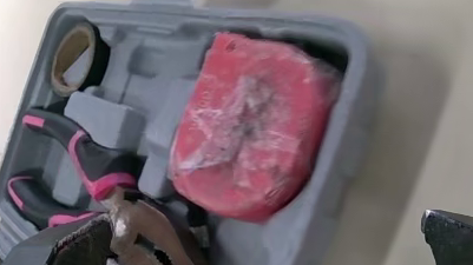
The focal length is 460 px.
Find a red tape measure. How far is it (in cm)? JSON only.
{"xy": [251, 124], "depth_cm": 13.5}
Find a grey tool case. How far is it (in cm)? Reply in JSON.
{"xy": [360, 107], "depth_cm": 12.5}
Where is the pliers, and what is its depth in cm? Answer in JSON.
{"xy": [100, 161], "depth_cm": 19.1}
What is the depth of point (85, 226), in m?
0.09
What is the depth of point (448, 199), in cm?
11.3
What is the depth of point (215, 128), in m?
0.14
